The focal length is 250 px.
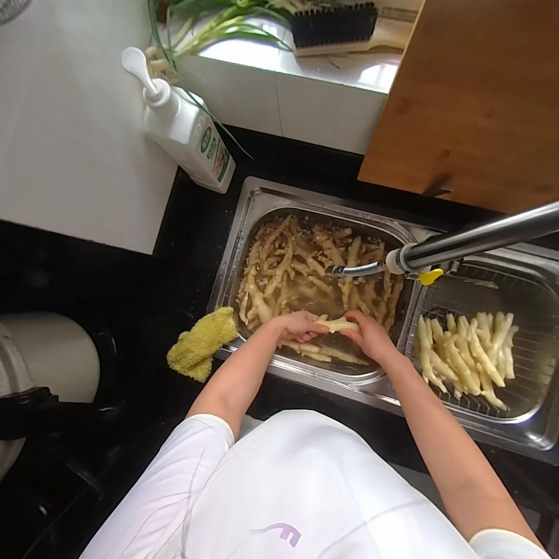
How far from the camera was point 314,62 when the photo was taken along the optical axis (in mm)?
334

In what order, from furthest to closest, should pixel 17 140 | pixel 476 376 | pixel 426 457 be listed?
pixel 476 376 > pixel 426 457 > pixel 17 140

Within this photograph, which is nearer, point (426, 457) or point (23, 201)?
point (23, 201)

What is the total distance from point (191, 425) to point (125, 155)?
39.8cm

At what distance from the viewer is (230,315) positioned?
1.824ft

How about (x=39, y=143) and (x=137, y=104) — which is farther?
(x=137, y=104)

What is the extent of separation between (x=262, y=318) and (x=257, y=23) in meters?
0.524

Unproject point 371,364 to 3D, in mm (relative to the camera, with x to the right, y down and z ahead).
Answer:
(214, 197, 571)

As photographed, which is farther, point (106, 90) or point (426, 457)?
point (426, 457)

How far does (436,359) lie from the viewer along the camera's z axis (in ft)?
1.850

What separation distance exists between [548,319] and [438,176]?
0.419m

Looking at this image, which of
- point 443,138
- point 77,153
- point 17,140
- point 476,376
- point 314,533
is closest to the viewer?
point 314,533

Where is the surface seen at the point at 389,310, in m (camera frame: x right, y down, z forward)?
(0.261, 0.073, 0.585)

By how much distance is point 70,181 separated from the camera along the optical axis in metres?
0.308

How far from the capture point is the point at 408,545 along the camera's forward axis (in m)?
0.230

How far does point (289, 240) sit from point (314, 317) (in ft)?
0.650

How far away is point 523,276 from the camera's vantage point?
0.531 meters

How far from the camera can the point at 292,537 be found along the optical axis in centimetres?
21.0

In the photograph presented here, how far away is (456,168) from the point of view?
0.375 m

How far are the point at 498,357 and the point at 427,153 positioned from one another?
50.0 cm

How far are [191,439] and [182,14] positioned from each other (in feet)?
1.824

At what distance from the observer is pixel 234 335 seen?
0.554 m

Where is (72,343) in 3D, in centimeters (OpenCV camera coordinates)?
(-37.4, 11.6, 44.5)
